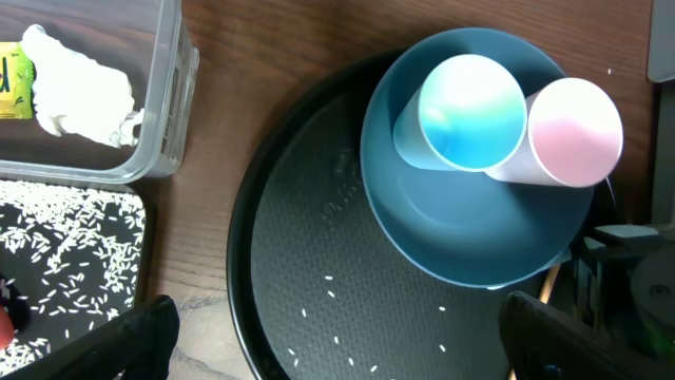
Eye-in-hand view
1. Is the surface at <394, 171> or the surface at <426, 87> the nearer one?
The surface at <426, 87> is closer to the camera.
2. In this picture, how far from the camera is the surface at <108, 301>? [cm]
Roughly 25.1 centimeters from the viewpoint.
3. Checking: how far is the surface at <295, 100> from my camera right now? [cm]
Its depth is about 29.0 centimeters.
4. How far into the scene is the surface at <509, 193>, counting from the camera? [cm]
The depth is 31.0 centimeters.
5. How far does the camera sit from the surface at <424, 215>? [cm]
I'd estimate 29.9 centimeters.
